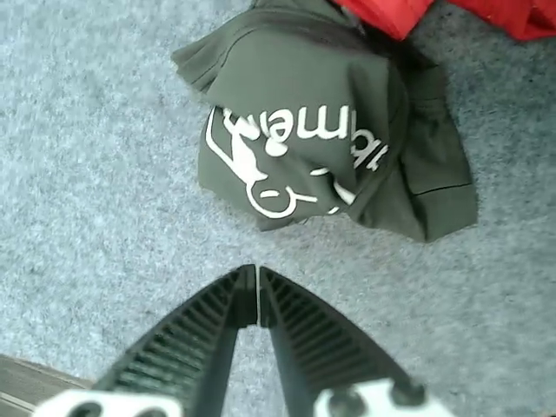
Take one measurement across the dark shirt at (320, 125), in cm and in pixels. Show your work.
Actual size ≈ 14.4 cm
Edge pixels: (199, 152), (446, 98)
Apparent size = √((446 - 199)² + (152 - 98)²) = 253 px
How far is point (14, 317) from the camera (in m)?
0.34
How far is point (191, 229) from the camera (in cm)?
28.2
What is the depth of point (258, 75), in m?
0.18
